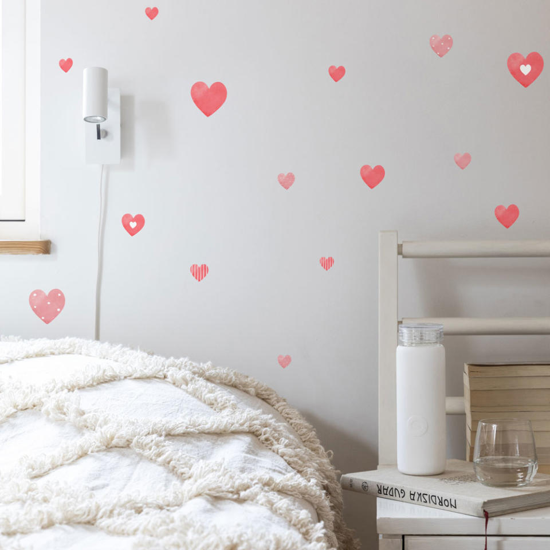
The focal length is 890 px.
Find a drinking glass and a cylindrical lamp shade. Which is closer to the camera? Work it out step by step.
Drinking glass: at (505, 452), depth: about 131.0 cm
Cylindrical lamp shade: at (95, 94), depth: about 167.1 cm
Comparison: 131.0 < 167.1
Closer: drinking glass
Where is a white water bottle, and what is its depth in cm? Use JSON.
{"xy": [421, 400], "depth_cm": 136.3}
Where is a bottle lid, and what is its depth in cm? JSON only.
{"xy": [420, 334], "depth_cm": 138.0}
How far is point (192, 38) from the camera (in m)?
1.74
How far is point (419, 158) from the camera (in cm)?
170.0
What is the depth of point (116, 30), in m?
1.75
